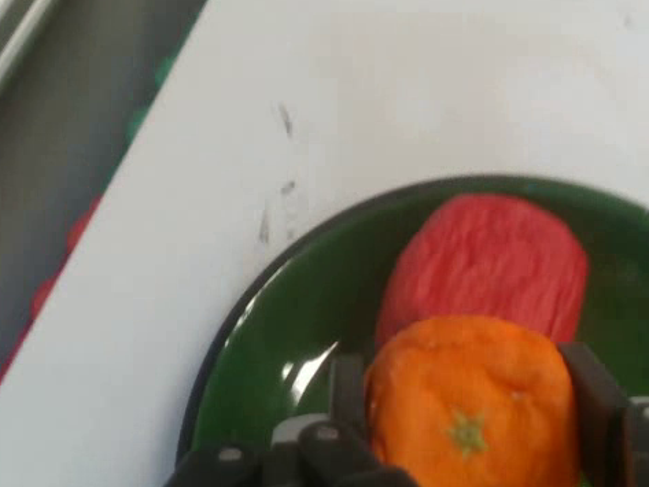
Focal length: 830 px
Operator: is the camera less than 13cm away from pixel 631,318
Answer yes or no.
Robot: No
Operator: From the camera, how far is pixel 493,354, in cm?
Robot: 16.7
Operator: In this picture, how far from the camera is pixel 548,25, in cm?
Robot: 38.0
Operator: hey which is further back, pixel 497,383 or pixel 106,430
Robot: pixel 106,430
